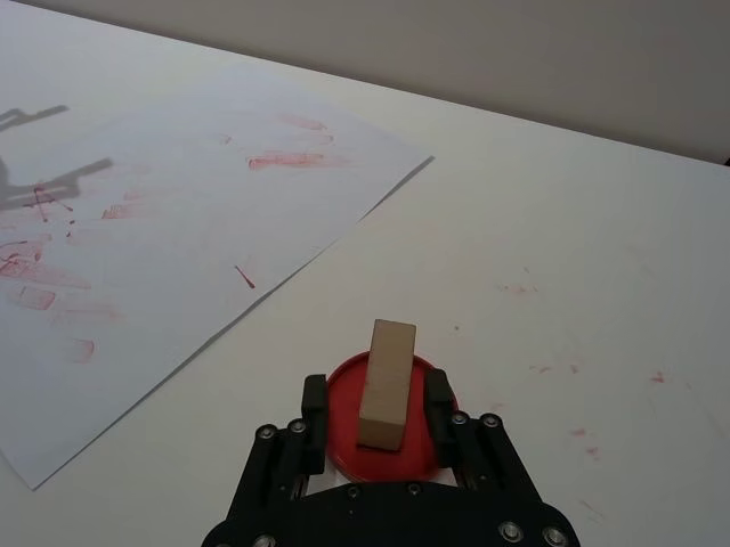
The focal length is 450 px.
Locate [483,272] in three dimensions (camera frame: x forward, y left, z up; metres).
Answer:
(0.270, -0.072, 0.001)

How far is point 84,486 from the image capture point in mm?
184

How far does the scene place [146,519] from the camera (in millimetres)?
178

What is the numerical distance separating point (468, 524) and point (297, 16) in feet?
1.321

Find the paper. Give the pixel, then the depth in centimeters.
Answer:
(172, 218), 28.3 centimeters

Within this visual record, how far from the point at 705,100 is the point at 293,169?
30.5cm

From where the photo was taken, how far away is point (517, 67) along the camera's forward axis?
1.161ft

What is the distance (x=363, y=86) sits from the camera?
0.393m

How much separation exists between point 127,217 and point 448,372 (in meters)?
0.217

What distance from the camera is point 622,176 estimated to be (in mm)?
338

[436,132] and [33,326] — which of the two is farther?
[436,132]

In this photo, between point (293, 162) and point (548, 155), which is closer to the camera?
point (293, 162)

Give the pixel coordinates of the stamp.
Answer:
[387, 384]

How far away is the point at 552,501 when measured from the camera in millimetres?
189

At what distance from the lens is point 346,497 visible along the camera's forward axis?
10.9cm

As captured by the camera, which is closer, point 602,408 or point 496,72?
point 602,408

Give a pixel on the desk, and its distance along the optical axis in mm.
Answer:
(570, 228), 300 mm

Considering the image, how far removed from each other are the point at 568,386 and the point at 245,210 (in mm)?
215

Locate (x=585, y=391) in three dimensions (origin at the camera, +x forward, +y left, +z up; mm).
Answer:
(223, -111, -59)

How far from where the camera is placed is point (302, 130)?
35.0cm
